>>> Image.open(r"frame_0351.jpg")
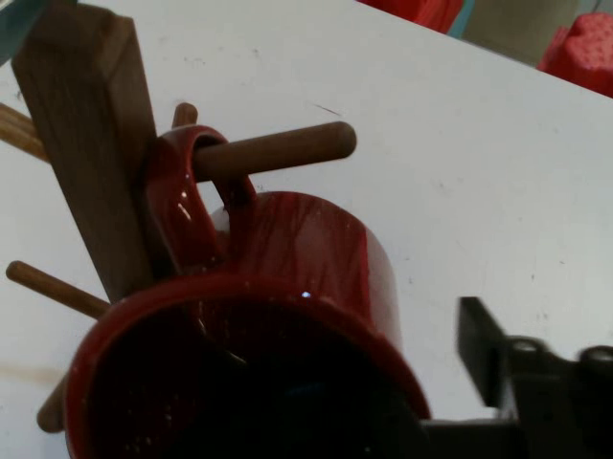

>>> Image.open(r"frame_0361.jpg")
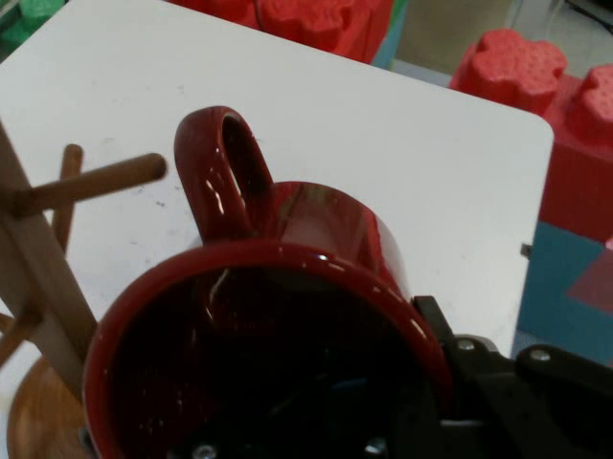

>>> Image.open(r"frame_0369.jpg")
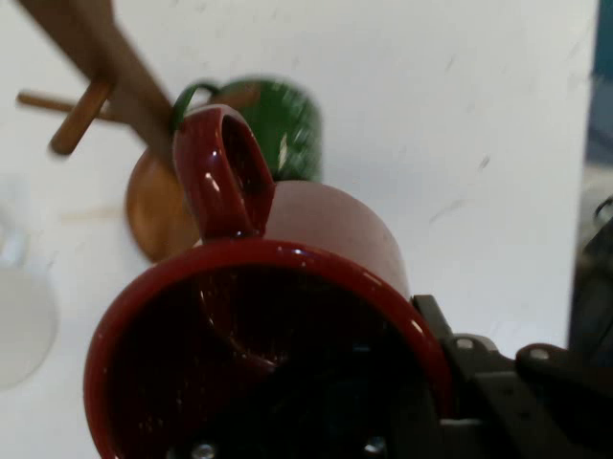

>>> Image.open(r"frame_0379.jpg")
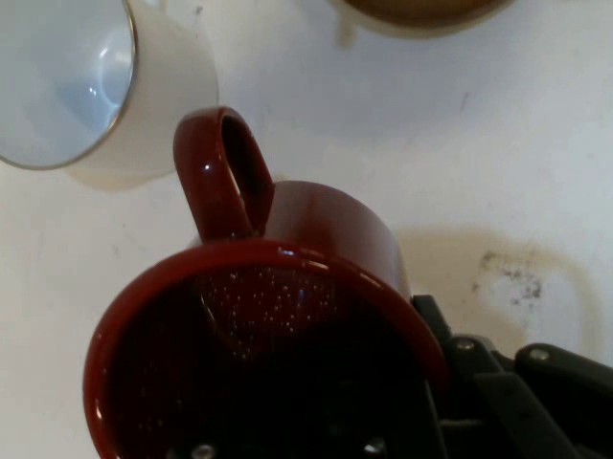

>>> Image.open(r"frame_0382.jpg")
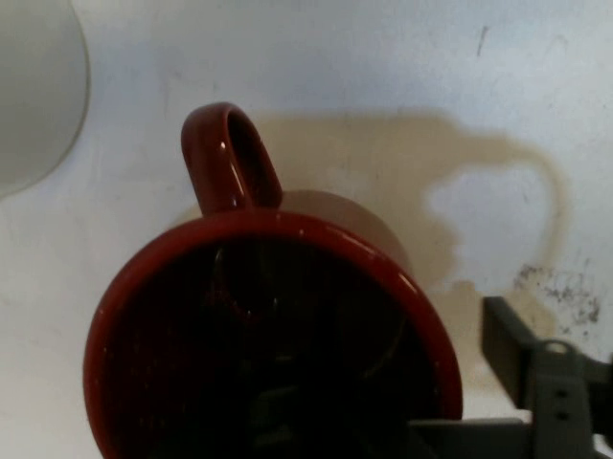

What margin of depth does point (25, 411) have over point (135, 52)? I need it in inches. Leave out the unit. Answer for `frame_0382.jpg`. 1.5
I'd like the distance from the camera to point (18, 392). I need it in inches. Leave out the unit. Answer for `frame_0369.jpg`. 17.6
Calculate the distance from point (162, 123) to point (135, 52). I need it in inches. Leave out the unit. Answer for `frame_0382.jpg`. 1.1
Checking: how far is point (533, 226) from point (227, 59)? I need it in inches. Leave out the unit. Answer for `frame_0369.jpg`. 11.6
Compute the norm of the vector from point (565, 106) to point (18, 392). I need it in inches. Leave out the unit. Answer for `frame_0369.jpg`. 18.8
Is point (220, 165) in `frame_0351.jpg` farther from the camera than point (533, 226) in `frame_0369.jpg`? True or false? False
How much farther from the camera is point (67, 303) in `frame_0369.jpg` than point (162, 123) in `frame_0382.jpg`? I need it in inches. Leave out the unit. 9.3
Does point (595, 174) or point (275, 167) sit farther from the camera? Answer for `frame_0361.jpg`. point (595, 174)
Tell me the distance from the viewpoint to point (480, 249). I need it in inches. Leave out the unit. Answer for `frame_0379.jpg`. 12.6
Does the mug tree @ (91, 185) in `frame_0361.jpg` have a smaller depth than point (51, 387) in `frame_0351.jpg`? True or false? True
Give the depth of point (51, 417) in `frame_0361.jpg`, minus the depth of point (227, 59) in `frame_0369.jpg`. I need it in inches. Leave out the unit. -4.0
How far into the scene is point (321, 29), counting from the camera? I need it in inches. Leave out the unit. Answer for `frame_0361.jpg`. 31.3
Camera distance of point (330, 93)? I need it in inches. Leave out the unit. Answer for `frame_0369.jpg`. 19.3
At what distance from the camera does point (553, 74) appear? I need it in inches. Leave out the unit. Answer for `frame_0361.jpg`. 30.0
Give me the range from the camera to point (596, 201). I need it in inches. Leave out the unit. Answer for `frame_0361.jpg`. 32.2
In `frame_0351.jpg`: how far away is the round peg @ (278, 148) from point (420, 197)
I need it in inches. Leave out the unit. 15.1
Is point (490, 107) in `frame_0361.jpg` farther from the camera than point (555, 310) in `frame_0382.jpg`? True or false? True
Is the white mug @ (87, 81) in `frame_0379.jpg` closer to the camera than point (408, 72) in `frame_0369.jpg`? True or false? True
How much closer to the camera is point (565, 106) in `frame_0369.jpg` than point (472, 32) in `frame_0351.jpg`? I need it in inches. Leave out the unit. 38.4
